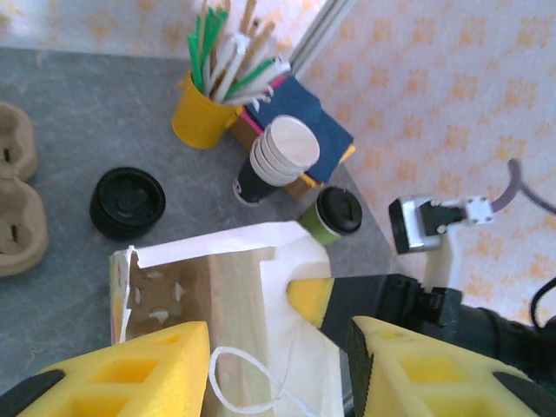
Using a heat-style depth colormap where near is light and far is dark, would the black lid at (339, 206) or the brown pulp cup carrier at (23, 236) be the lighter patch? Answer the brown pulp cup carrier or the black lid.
The brown pulp cup carrier.
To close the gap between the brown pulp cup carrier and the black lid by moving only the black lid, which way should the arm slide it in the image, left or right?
Left.
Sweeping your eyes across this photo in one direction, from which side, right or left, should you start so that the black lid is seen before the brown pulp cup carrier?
Right.
